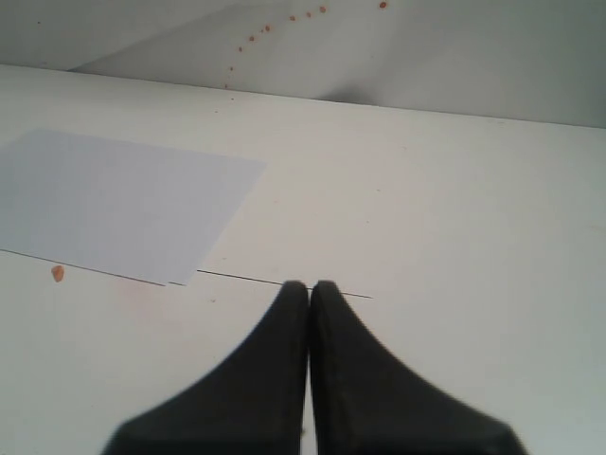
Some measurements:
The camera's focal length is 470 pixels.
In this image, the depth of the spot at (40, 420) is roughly 27.7 cm.
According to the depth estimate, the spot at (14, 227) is 43.0 cm from the camera.
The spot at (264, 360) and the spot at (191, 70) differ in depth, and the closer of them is the spot at (264, 360).
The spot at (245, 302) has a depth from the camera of 35.8 cm.
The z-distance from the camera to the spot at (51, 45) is 75.9 cm.
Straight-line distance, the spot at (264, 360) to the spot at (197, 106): 64.1 cm.
